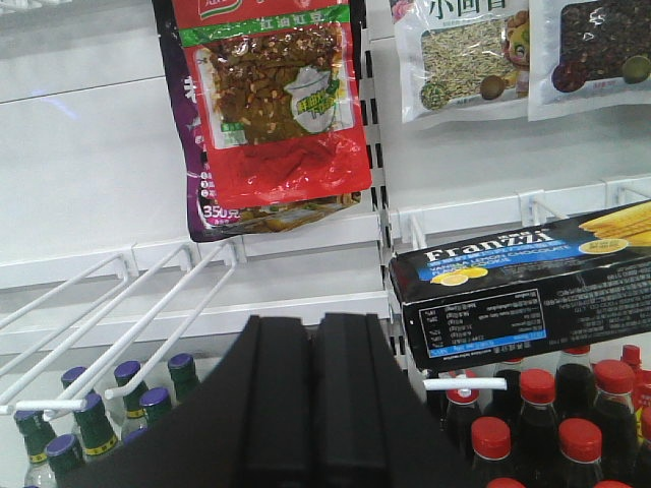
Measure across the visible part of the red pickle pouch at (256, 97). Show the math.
Actual size ≈ 14.0 cm
Opposite edges: (199, 105), (355, 85)
Size in the image = √((355 - 199)² + (105 - 85)²) = 157 px
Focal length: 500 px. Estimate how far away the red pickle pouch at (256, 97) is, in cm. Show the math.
Distance from the camera = focal length · actual size / size in the image = 500 · 14.0 / 157 = 44.6 cm
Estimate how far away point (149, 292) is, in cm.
61.5
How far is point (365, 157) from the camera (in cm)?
45.6
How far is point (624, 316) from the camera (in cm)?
22.3
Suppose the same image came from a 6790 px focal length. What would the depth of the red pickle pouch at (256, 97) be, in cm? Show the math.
Distance from the camera = focal length · actual size / size in the image = 6790 · 14.0 / 157 = 605.5 cm
